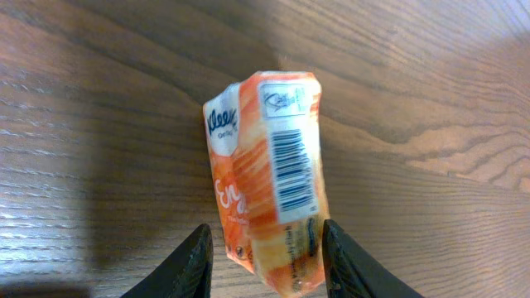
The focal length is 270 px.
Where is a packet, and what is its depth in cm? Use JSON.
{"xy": [262, 114], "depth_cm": 8.3}
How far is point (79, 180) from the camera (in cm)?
10.0
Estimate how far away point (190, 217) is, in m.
0.120
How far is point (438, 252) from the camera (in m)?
0.220
